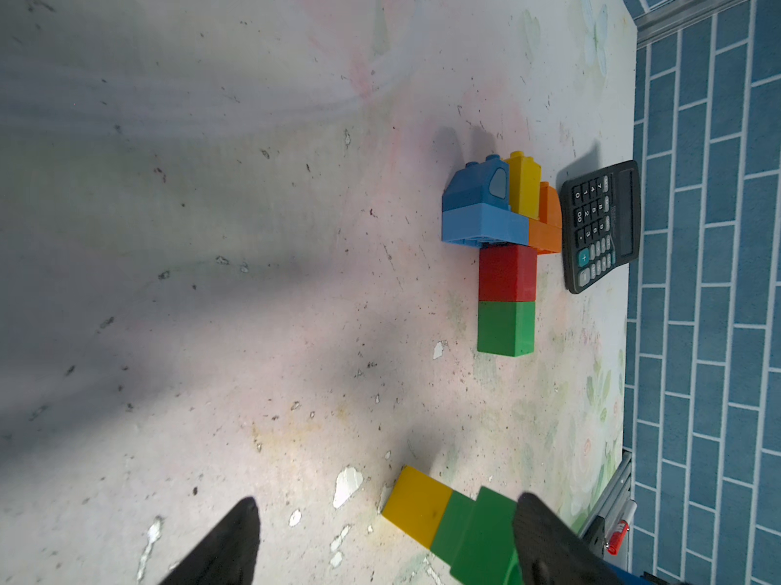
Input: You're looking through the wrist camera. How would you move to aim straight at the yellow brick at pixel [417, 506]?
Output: right 17 mm; down 91 mm
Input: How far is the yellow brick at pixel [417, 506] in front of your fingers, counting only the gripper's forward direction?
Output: about 61 mm
